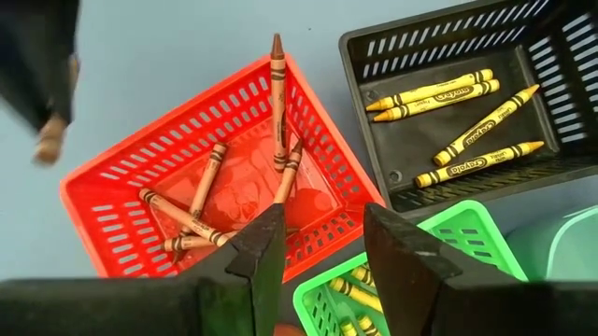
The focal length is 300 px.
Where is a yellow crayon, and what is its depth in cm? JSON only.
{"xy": [499, 115], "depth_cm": 20.9}
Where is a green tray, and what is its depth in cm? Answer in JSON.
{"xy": [463, 225], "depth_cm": 17.4}
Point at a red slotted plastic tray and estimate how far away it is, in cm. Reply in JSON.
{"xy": [156, 160], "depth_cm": 19.9}
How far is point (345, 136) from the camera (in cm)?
22.4
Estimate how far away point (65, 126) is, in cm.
14.7
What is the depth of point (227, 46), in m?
0.238
